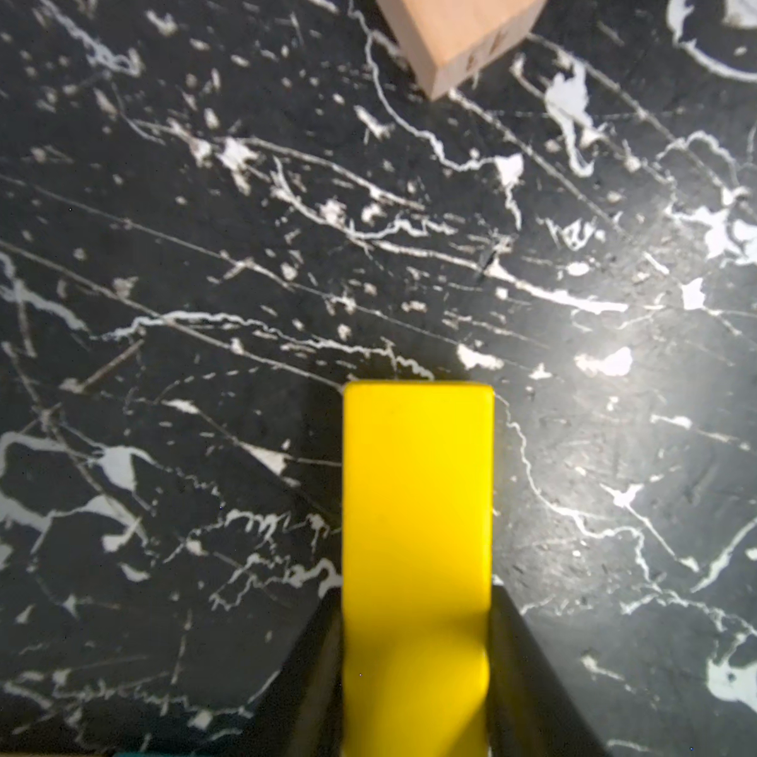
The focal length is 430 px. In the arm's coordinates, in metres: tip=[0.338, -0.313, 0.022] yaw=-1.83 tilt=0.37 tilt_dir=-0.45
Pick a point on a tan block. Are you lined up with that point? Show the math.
Tan block: pixel (455, 35)
Where the gripper would land: (420, 608)
Error right in the image ≈ 0.006 m
Error up in the image ≈ 0.107 m
Image right, in the arm's axes = (cos(yaw), sin(yaw)) = (cos(-1.83), sin(-1.83)) = (-0.256, -0.967)
Image up, in the arm's axes = (-sin(yaw), cos(yaw)) = (0.967, -0.256)
Move = error right × image right + error up × image up = 0.006 × (-0.256, -0.967) + 0.107 × (0.967, -0.256) = (0.102, -0.033) m
Target = tip + move = (0.338, -0.313) + (0.102, -0.033) = (0.440, -0.346) m
Length of the move = √(0.102² + (-0.033)²) = 0.107 m
Lined up (within 0.02 m)? 0.107 ≥ 0.02, so no
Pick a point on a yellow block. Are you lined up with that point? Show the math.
Yellow block: pixel (417, 427)
Where the gripper would land: (420, 608)
Error right in the image ≈ -0.002 m
Error up in the image ≈ 0.042 m
Image right, in the arm's axes = (cos(yaw), sin(yaw)) = (cos(-1.83), sin(-1.83)) = (-0.256, -0.967)
Image up, in the arm's axes = (-sin(yaw), cos(yaw)) = (0.967, -0.256)
Move = error right × image right + error up × image up = -0.002 × (-0.256, -0.967) + 0.042 × (0.967, -0.256) = (0.041, -0.009) m
Target = tip + move = (0.338, -0.313) + (0.041, -0.009) = (0.379, -0.322) m
Length of the move = √(0.041² + (-0.009)²) = 0.042 m
Lined up (within 0.02 m)? 0.042 ≥ 0.02, so no
